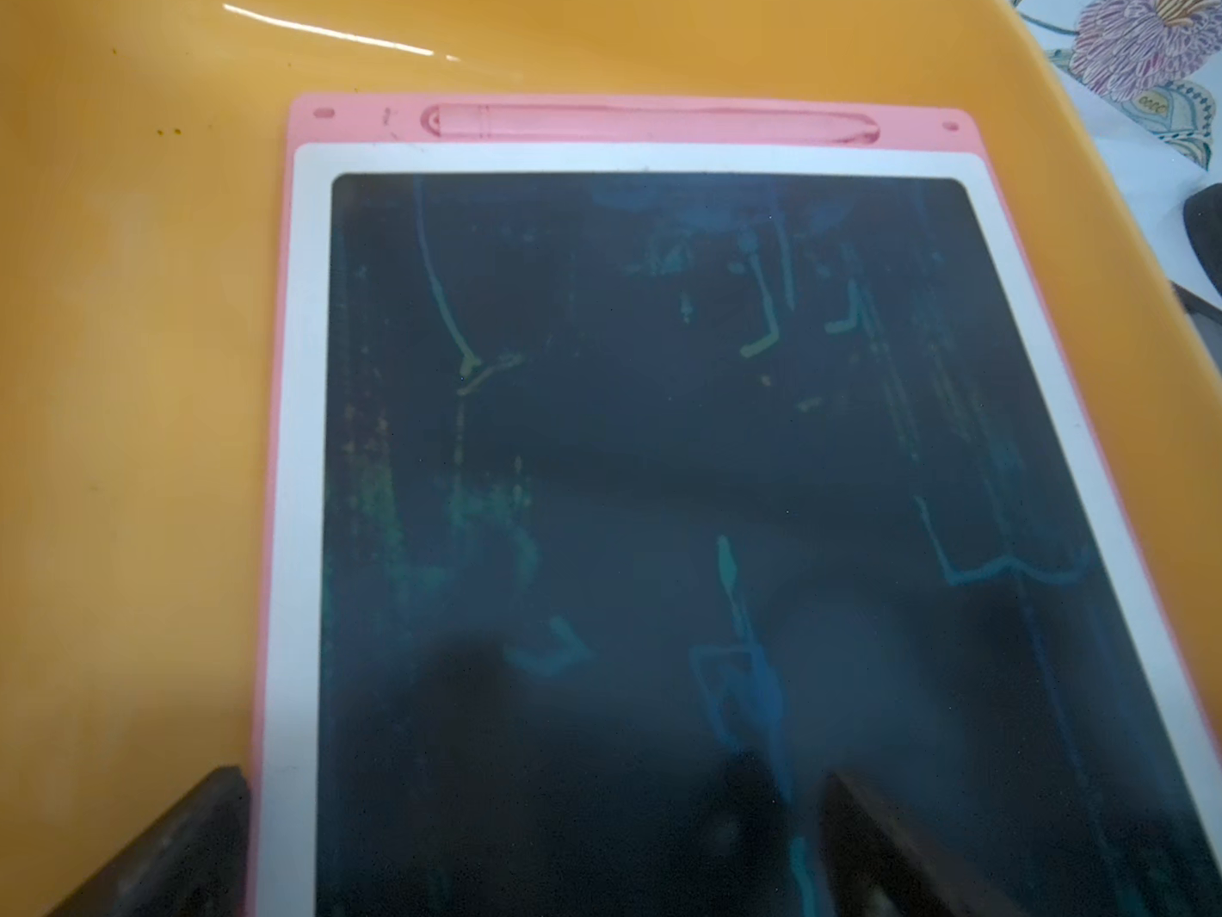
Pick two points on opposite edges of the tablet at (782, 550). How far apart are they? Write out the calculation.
Physical size ≈ 17.3 cm
Edge pixels: (268, 550), (1138, 550)
Size in pixels = 1138 − 268 = 870 px
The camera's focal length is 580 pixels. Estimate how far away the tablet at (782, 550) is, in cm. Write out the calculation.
Distance from the camera = focal length × physical size / size in pixels = 580 × 17.3 / 870 = 11.5 cm
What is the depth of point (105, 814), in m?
0.09
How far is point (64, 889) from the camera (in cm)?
8.7
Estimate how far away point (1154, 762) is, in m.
0.11
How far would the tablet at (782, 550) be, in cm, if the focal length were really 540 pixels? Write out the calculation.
Distance from the camera = focal length × physical size / size in pixels = 540 × 17.3 / 870 = 10.7 cm
